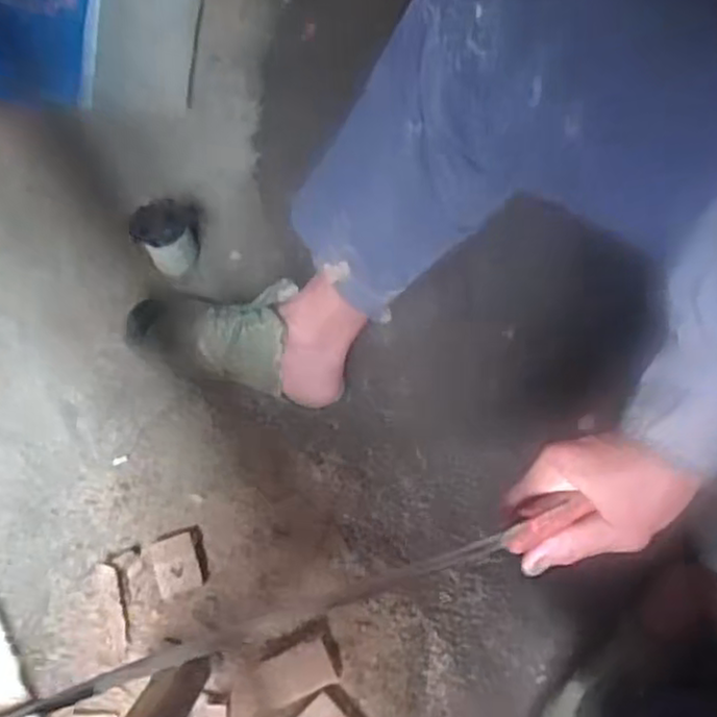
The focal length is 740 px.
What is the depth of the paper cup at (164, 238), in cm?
85.5
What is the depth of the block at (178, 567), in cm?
76.7
